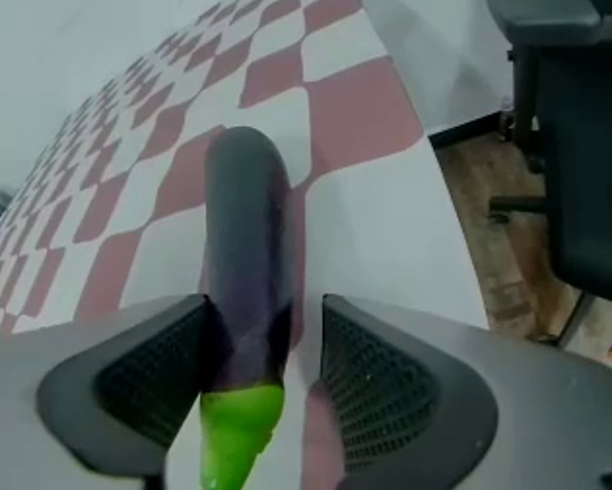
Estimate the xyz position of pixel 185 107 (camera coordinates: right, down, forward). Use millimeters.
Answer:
(-132, -145, 277)

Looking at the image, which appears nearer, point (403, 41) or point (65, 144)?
point (65, 144)

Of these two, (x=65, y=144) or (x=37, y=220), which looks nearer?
(x=37, y=220)

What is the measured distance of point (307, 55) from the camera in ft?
0.69

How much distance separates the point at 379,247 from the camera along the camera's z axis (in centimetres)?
12.7

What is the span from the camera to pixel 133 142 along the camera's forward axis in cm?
30.6

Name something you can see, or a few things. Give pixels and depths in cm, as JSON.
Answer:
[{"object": "eggplant", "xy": [249, 224], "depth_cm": 10.8}]

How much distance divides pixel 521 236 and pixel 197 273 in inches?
33.23

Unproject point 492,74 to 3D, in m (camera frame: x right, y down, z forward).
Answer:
(0.549, -0.436, 0.674)

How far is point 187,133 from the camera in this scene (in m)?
0.25

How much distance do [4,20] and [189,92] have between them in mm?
858

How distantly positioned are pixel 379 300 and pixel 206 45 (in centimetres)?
43.5

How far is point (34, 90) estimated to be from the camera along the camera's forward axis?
65.3cm

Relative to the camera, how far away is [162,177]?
23.0 centimetres

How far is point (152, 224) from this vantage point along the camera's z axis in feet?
0.68

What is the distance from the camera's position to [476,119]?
81.3 centimetres

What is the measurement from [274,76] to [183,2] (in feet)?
1.80

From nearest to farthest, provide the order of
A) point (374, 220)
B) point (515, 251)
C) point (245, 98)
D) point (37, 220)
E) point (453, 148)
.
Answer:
point (374, 220), point (245, 98), point (37, 220), point (515, 251), point (453, 148)
